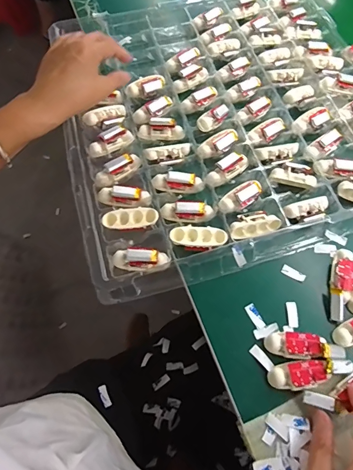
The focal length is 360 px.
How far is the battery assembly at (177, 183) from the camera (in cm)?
46.1
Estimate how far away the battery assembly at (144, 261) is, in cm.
41.5
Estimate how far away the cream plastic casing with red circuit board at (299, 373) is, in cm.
36.5
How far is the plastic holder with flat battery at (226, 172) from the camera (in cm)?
47.2
